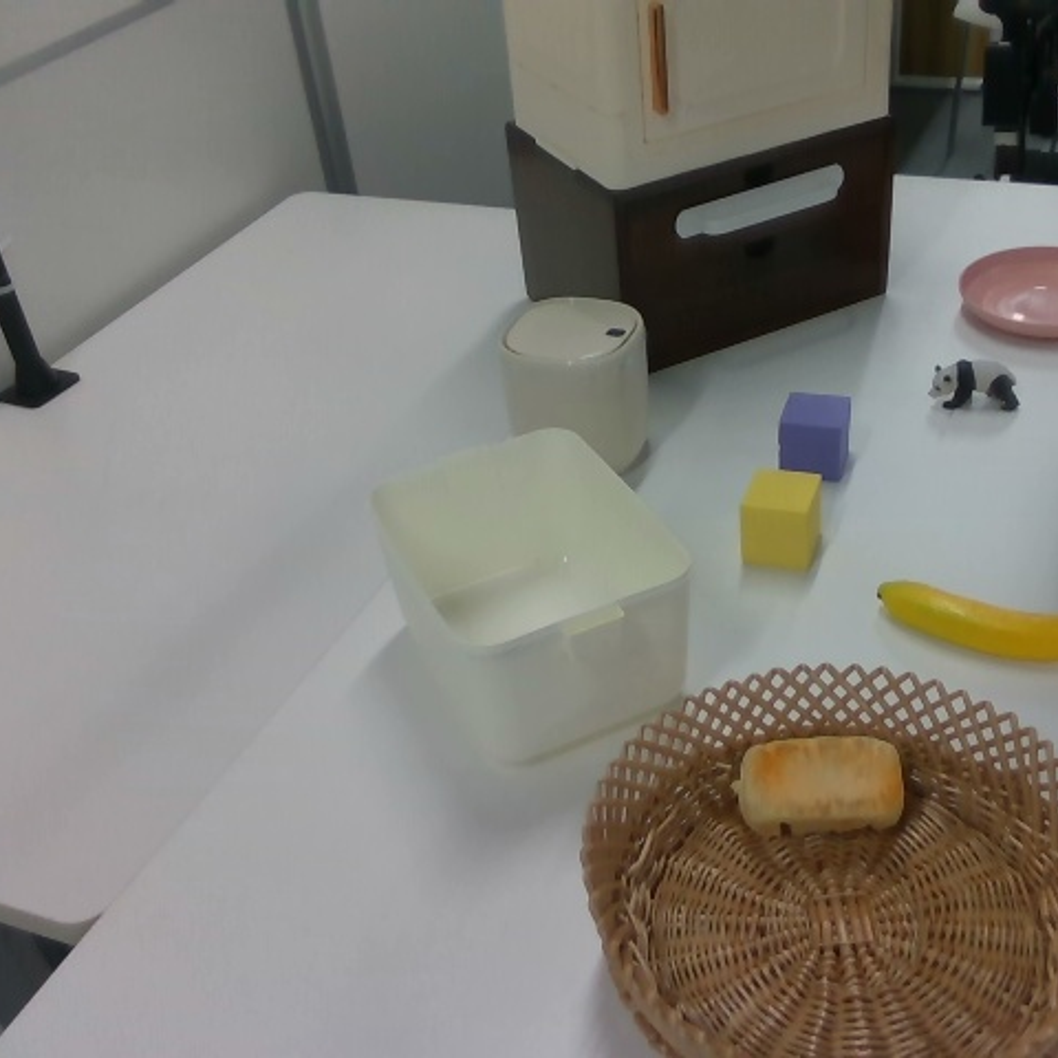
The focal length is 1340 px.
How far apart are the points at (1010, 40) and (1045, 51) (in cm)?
2.9
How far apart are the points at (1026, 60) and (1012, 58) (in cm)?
3.3
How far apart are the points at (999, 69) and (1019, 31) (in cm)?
3.6
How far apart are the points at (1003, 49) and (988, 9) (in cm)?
4.6
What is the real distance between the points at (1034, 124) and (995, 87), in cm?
13.3
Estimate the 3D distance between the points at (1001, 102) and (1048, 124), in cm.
10.0
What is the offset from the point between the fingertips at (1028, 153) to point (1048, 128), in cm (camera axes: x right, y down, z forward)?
2.4, -2.7, 2.6
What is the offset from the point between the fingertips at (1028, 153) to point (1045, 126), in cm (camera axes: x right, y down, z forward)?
2.2, -2.9, 2.6
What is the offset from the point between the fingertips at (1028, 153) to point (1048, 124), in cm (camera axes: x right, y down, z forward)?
2.3, -3.0, 2.4
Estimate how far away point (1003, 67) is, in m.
0.976
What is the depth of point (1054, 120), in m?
1.093
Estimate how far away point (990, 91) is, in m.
0.989
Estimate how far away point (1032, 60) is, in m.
1.004
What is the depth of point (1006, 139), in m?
1.023
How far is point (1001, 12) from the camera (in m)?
0.988
